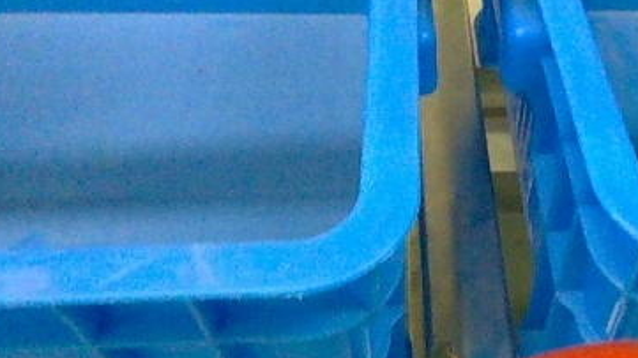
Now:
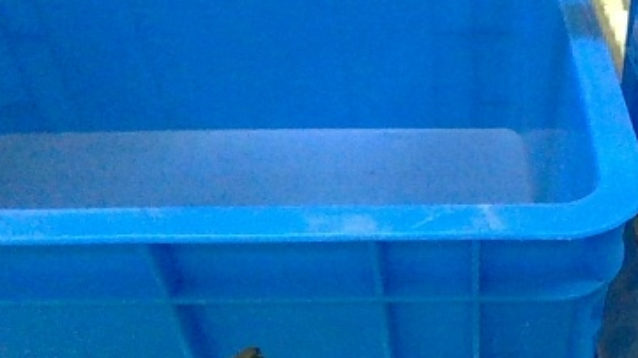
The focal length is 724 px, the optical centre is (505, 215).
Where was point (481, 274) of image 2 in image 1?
[210, 317]
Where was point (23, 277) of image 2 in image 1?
out of view
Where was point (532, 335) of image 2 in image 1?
[302, 356]
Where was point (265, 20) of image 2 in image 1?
out of view
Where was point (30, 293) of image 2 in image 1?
out of view
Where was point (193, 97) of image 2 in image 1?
out of view
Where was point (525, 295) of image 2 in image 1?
[274, 333]
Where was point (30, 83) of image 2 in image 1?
out of view
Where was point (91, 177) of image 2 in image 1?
out of view
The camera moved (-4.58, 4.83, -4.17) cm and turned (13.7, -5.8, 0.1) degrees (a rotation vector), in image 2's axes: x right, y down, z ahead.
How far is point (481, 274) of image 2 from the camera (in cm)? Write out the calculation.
Match in image 1: (210, 317)
Lens distortion: small
Corrected for the turn = (210, 317) rotated by (-13.7, 5.8, -0.1) degrees = (277, 497)
Parallax in y = 497 - 274 = 223 px
Pixels from centre = 497 - 215 = 282 px
Depth = (focal length * move down - pixels from centre * move ahead) / parallax = (724 * 4.83 - 282 * (-4.17)) / 223 = (3496.92 - (-1175.94)) / 223 = 4672.86 / 223 = 21.0 cm
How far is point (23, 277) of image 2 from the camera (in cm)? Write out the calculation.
Match in image 1: out of view, so can't triangulate
Depth: about 20.5 cm
